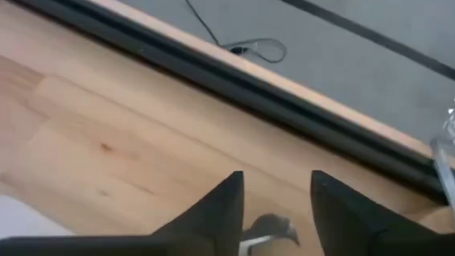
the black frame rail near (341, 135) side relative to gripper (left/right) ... Right
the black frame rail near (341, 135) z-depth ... 187 mm
